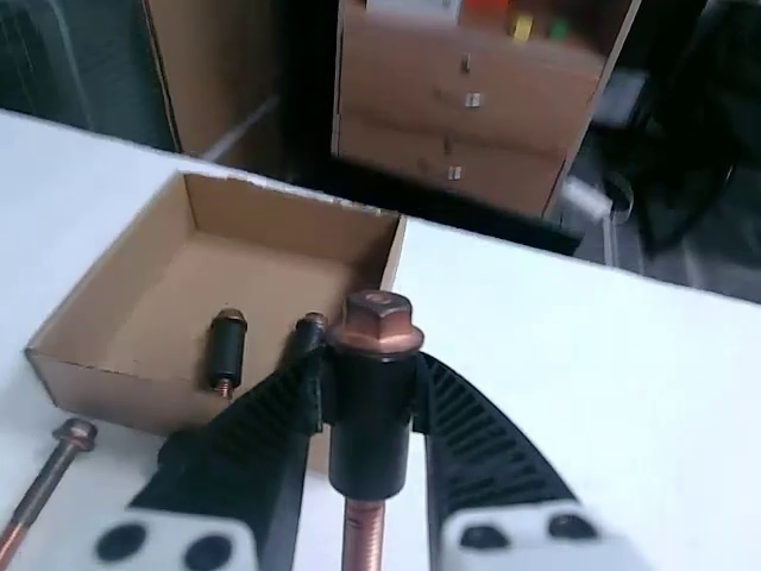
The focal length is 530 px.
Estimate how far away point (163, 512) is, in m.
0.078
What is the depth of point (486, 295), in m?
0.368
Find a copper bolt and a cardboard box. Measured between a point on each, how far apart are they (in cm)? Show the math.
Copper bolt: pixel (363, 518), depth ≈ 13.7 cm
Cardboard box: pixel (215, 244), depth ≈ 36.9 cm
Difference in the image plane ≈ 14.4 cm
Depth difference = 36.9 − 13.7 = 23.2 cm
Distance = √(difference in the image plane² + depth difference²) = √(14.4² + 23.2²) = 27.3 cm
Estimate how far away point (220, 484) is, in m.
0.085
